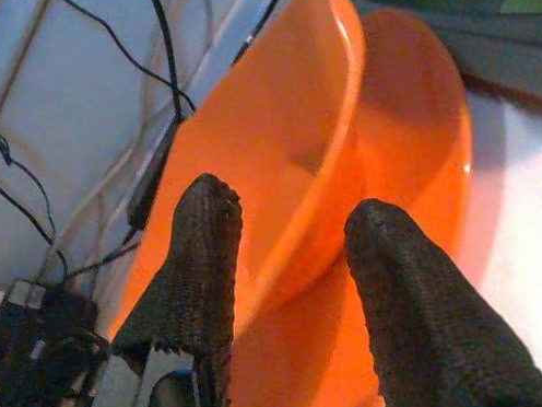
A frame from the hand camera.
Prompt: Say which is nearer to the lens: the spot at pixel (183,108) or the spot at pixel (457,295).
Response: The spot at pixel (457,295)

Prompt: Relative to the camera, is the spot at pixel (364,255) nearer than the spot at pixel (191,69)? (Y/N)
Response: Y

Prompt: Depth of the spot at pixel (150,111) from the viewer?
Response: 19.0 in

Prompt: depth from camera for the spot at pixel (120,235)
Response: 21.0 in

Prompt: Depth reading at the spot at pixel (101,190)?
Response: 20.2 in

